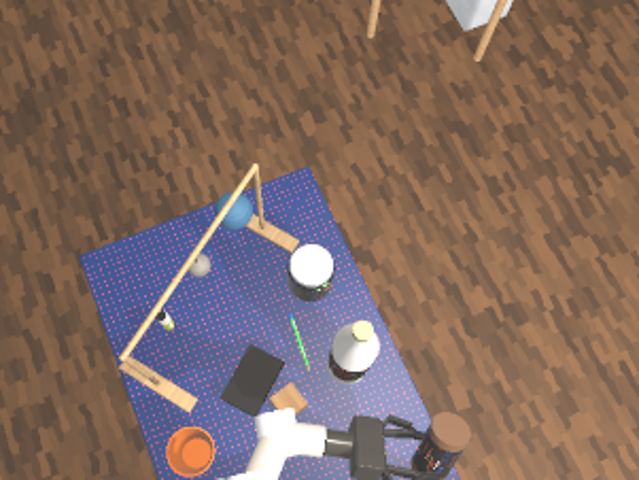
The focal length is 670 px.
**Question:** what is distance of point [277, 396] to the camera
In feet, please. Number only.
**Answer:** 3.9

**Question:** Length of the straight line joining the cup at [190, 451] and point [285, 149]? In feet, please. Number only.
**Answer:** 4.1

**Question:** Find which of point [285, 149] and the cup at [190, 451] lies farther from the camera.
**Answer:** point [285, 149]

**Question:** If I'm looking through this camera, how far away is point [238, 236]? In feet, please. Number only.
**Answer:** 4.5

